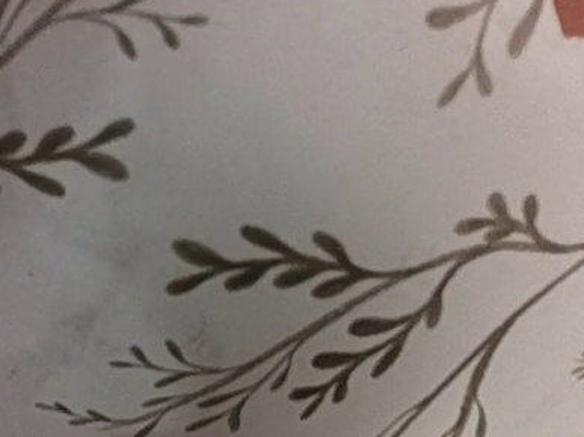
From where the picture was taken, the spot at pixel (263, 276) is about 69 millimeters away.
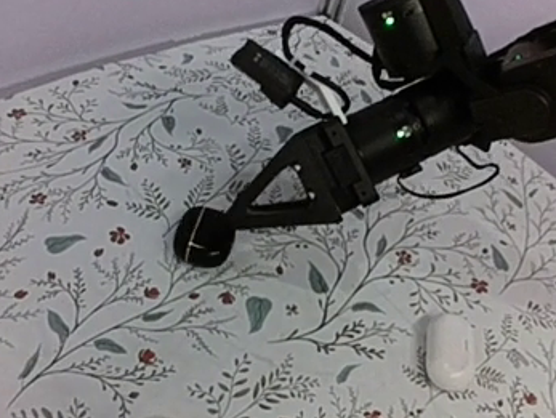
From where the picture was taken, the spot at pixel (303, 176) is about 365 millimeters away.
